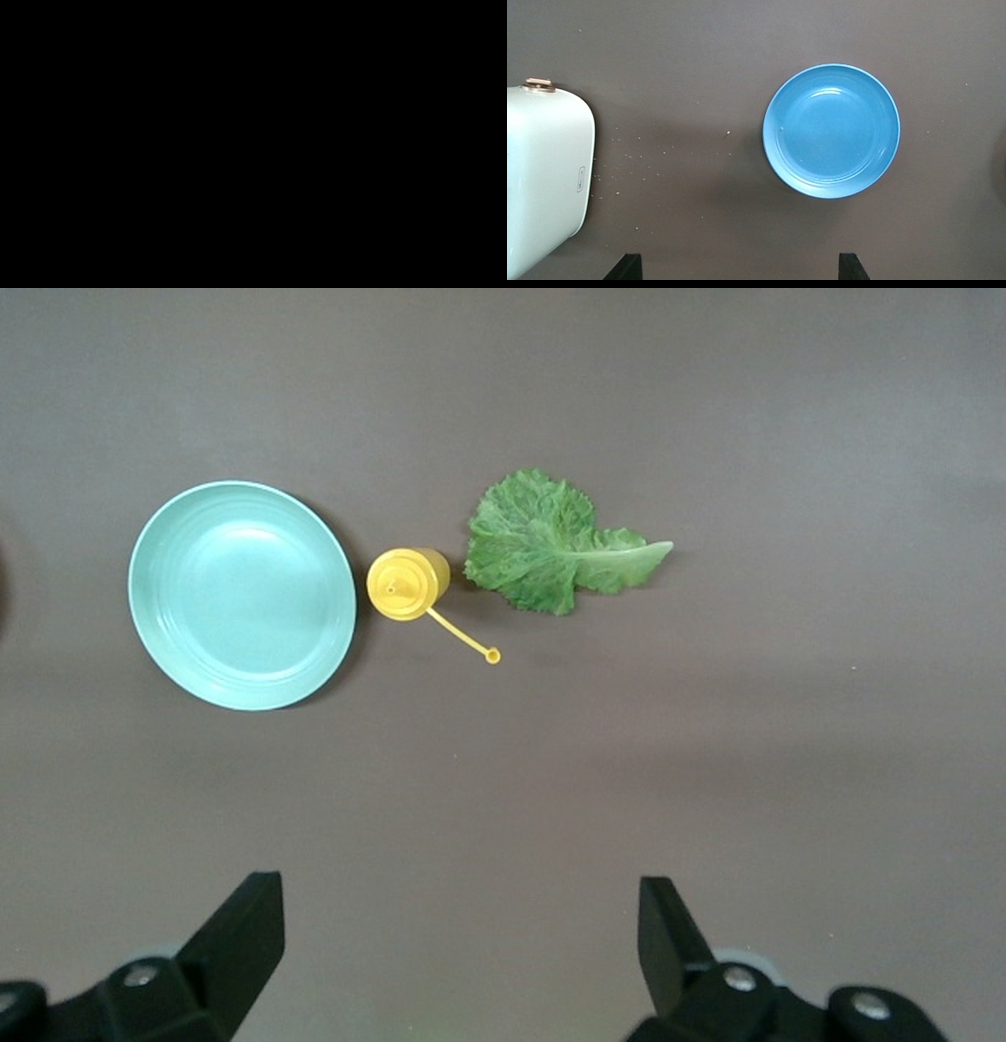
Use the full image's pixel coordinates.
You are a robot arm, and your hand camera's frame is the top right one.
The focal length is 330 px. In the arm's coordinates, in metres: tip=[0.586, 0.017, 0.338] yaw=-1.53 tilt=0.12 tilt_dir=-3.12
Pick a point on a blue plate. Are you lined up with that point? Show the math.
Blue plate: pixel (831, 131)
Spot straight below the gripper: (756, 129)
Error right in the picture ≈ 0.113 m
Error up in the picture ≈ -0.006 m
Picture right, in the arm's axes = (cos(yaw), sin(yaw)) = (cos(-1.53), sin(-1.53)) = (0.041, -0.999)
Picture up, in the arm's axes = (-sin(yaw), cos(yaw)) = (0.999, 0.041)
Move = error right · picture right + error up · picture up = 0.113 · (0.041, -0.999) + (-0.006) · (0.999, 0.041) = (-0.001, -0.113) m
Goal = tip + move = (0.586, 0.017) + (-0.001, -0.113) = (0.585, -0.096) m
Length of the move = √((-0.001)² + (-0.113)²) = 0.113 m
Lined up (within 0.02 m)? 0.113 ≥ 0.02, so no
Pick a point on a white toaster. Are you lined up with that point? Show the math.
White toaster: pixel (532, 181)
Spot straight below the gripper: (756, 129)
Error right in the picture ≈ -0.243 m
Error up in the picture ≈ -0.025 m
Picture right, in the arm's axes = (cos(yaw), sin(yaw)) = (cos(-1.53), sin(-1.53)) = (0.041, -0.999)
Picture up, in the arm's axes = (-sin(yaw), cos(yaw)) = (0.999, 0.041)
Move = error right · picture right + error up · picture up = -0.243 · (0.041, -0.999) + (-0.025) · (0.999, 0.041) = (-0.035, 0.242) m
Goal = tip + move = (0.586, 0.017) + (-0.035, 0.242) = (0.551, 0.259) m
Length of the move = √((-0.035)² + 0.242²) = 0.245 m
Lined up (within 0.02 m)? 0.245 ≥ 0.02, so no
